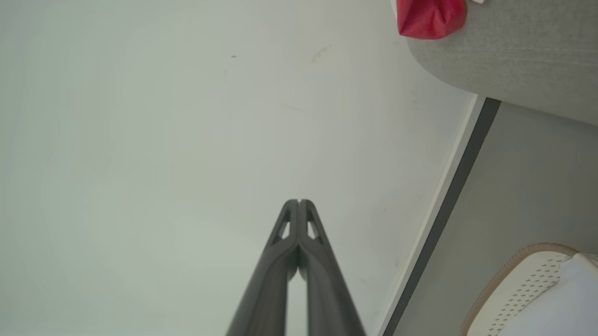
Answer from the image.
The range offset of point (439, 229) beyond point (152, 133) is 12.1 centimetres.
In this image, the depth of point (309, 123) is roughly 55.2 centimetres.
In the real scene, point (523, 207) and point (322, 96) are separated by 47.7 centimetres, point to point.
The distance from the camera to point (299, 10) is 47.4 centimetres.
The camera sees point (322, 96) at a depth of 53.3 centimetres.
